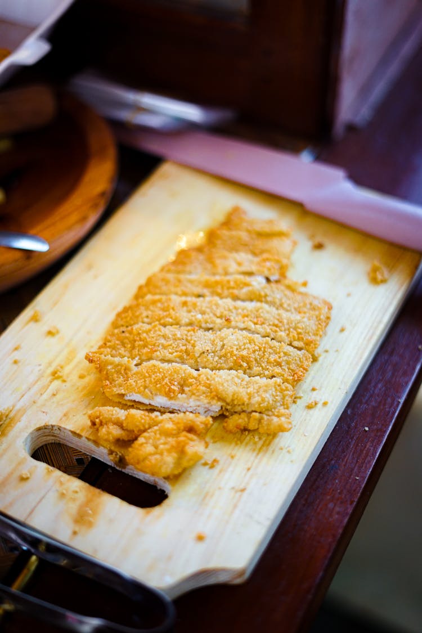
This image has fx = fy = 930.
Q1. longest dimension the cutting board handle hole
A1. About 3.6 inches.

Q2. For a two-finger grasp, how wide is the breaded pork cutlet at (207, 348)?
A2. About 5.1 inches.

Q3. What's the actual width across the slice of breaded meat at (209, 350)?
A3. About 0.9 inches.

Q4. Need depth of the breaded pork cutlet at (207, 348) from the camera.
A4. About 23.3 inches.

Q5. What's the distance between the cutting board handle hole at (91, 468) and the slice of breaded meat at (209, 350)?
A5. About 4.1 inches.

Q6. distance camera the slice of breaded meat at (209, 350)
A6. About 23.3 inches.

